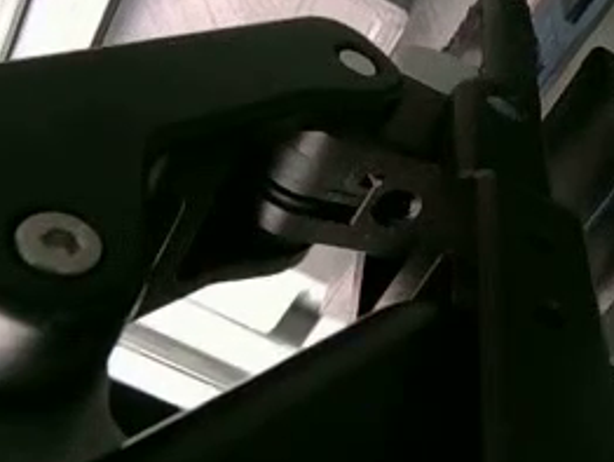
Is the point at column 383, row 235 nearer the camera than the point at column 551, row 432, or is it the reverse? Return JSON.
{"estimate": "point at column 551, row 432"}

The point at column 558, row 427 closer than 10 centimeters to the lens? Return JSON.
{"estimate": true}

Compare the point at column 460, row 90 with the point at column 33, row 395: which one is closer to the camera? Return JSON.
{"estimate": "point at column 33, row 395"}

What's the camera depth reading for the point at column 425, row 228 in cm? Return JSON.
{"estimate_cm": 11.4}

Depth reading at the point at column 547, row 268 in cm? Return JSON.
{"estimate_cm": 9.1}

